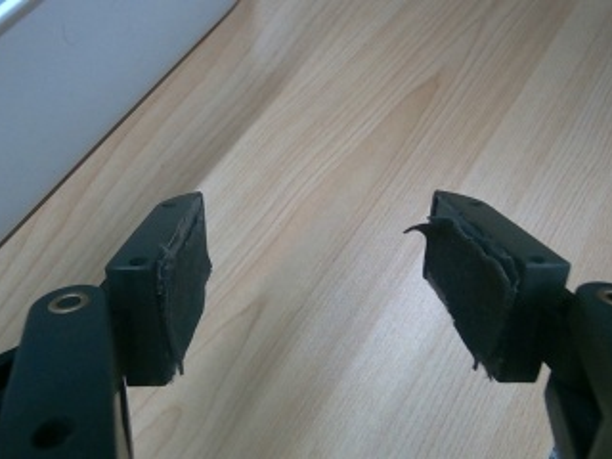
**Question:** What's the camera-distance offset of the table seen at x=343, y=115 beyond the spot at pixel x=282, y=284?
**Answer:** 2.9 centimetres.

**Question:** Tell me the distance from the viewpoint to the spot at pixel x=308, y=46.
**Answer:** 20.7 centimetres.

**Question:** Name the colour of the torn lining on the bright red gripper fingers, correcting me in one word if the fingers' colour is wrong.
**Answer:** Black

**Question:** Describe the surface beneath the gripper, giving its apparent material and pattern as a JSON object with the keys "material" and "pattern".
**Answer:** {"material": "wood or wood-effect", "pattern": "light grain"}

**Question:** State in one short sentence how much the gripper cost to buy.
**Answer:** The photo doesn't show what the gripper cost.

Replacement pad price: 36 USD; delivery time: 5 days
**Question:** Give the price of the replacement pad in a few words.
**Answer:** 36 USD

